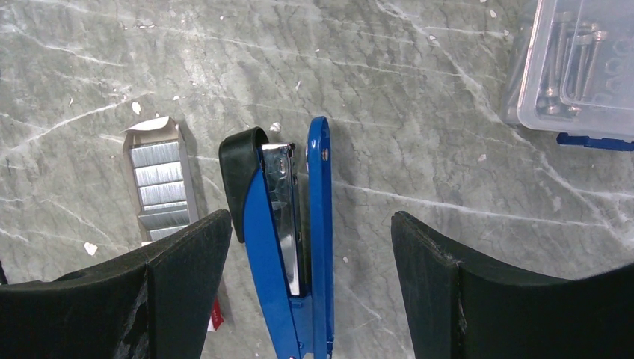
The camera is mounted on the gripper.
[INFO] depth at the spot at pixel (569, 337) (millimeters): 47
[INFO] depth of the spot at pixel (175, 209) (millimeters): 208
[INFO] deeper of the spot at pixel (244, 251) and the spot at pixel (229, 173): spot at pixel (244, 251)
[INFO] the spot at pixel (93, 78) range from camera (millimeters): 215
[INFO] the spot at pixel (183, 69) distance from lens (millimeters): 209
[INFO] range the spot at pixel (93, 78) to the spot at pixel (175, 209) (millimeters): 105
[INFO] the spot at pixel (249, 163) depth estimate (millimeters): 184
